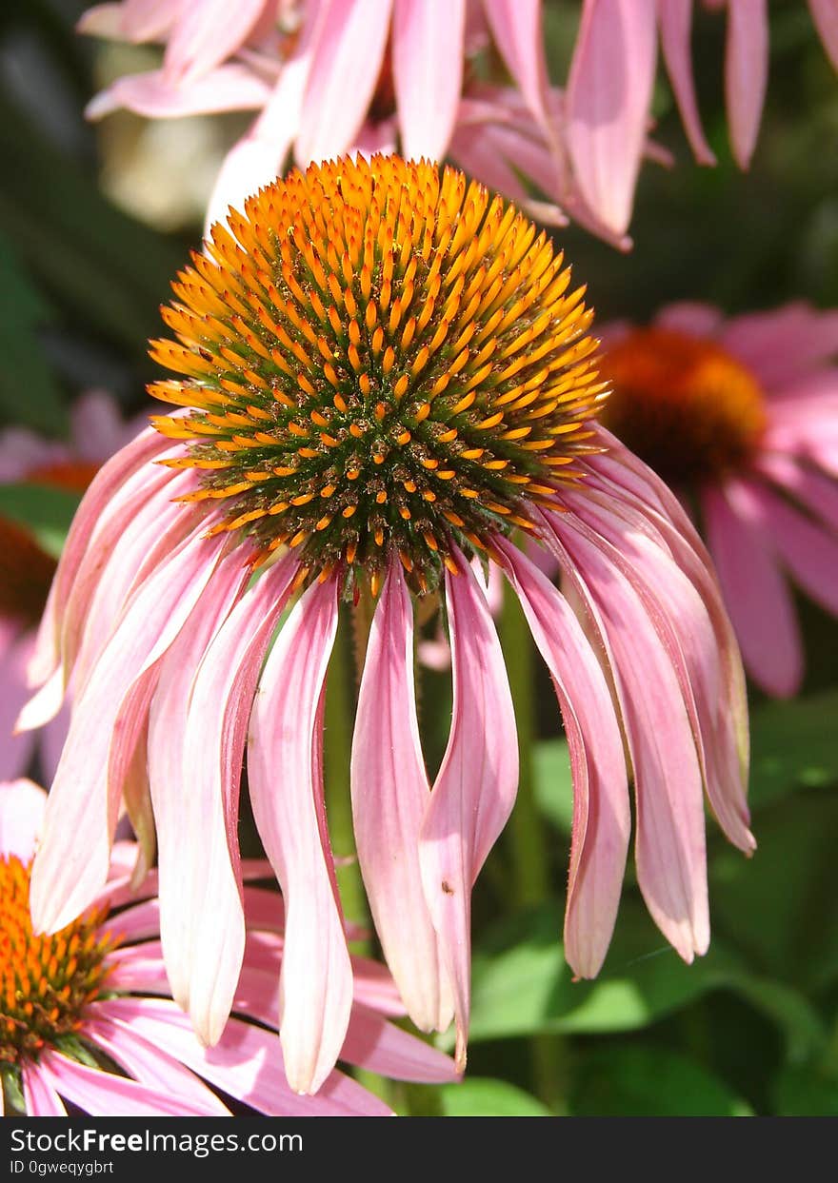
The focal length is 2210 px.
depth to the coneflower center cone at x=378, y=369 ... 17.9cm.
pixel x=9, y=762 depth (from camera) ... 25.1cm.
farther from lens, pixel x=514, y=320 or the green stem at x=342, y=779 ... The green stem at x=342, y=779.
